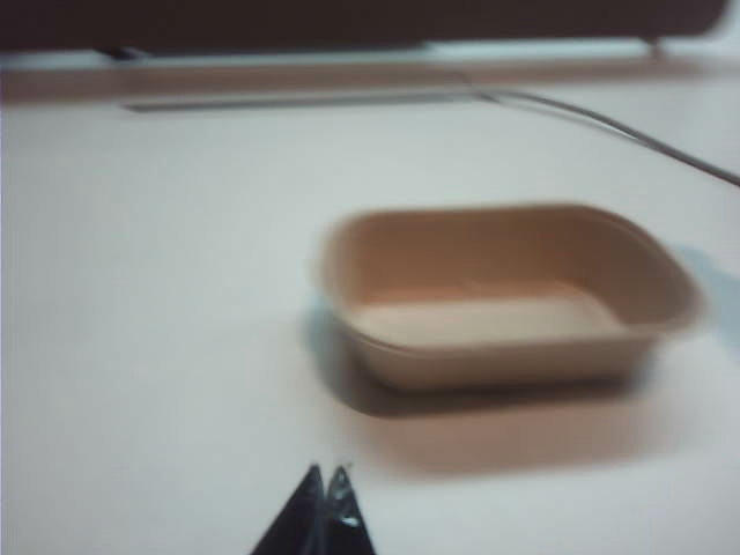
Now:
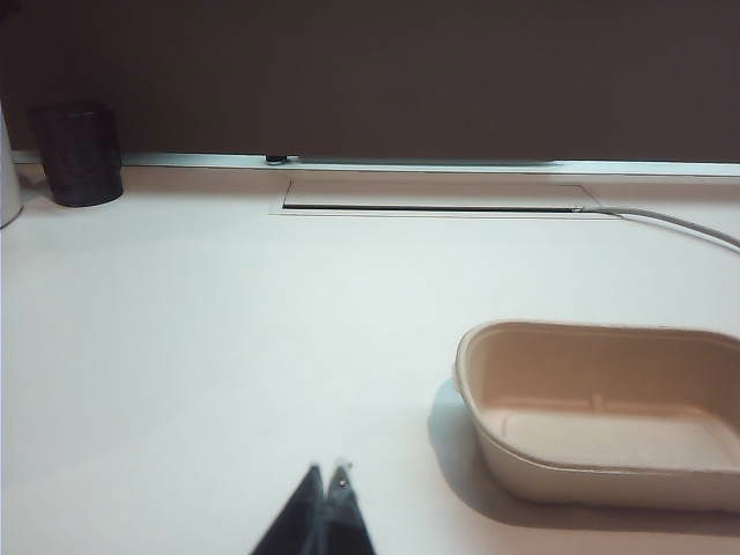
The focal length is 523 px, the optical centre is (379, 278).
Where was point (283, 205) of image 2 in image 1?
[128, 109]
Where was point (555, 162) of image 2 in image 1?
[432, 47]
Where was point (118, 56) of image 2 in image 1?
out of view
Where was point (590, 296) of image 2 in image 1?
[467, 184]
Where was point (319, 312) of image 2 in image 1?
[173, 227]
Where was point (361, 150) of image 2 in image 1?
[217, 41]
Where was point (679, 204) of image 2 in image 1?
[556, 85]
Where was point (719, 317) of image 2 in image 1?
[589, 193]
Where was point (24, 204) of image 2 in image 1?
out of view
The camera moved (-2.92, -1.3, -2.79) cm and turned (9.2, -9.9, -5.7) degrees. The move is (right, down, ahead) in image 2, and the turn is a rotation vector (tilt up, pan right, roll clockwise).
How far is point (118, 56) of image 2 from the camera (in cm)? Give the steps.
Same point in image 1: out of view, so can't triangulate
Depth by eye ≈ 63.0 cm
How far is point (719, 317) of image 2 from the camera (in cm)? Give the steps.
Same point in image 1: (589, 193)
Lens distortion: small
Without the rotation = (589, 193) rotated by (-9.2, 9.9, 5.7) degrees = (704, 302)
Parallax in x = 704 − 719 = -15 px
Pixels from centre = 704 − 379 = 325 px
Depth = (focal length × move right − pixels from centre × move ahead) ÷ parallax = (523 × (-2.92) − 325 × (-2.79)) ÷ (-15) = (-1527.16 − (-906.75)) ÷ (-15) = -620.41 ÷ (-15) = 41.4 cm
